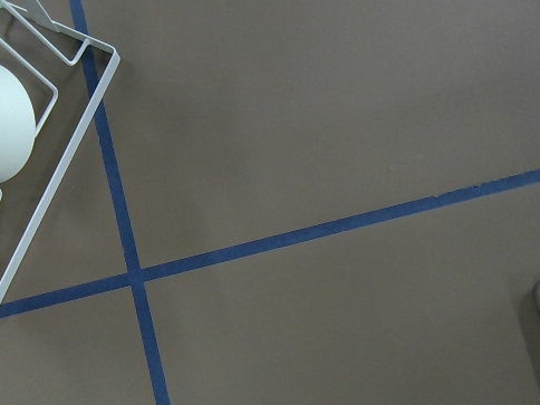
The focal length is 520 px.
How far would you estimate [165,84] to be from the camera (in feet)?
1.339

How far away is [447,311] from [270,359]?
0.135 metres

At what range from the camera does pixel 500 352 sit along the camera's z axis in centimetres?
37.9

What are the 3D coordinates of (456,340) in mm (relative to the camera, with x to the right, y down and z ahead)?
(136, 101, 380)

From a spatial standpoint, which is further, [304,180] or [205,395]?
[304,180]

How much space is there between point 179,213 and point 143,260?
0.044 metres

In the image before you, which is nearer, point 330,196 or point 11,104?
point 11,104

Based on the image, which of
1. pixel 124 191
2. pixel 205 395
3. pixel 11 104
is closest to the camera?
pixel 11 104

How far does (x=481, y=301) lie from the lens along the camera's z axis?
0.386m

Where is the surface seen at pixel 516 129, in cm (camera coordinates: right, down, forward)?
(18.9, -5.6, 41.0)

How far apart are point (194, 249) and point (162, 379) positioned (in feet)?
0.319

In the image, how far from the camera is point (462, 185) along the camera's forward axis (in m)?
0.401

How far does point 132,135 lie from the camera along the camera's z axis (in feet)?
1.312

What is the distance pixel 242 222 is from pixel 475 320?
0.186 meters

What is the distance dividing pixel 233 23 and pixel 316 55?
0.231 ft

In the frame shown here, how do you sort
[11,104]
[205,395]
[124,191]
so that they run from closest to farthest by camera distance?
[11,104] < [205,395] < [124,191]

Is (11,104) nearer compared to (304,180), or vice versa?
(11,104)

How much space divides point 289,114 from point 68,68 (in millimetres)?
177

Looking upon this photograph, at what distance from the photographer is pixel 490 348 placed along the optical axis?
14.95 inches

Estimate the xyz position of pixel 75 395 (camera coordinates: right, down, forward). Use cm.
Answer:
(-14.0, 13.9, 36.4)

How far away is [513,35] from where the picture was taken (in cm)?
42.4

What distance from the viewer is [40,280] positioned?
378mm

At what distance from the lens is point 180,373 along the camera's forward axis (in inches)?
14.53
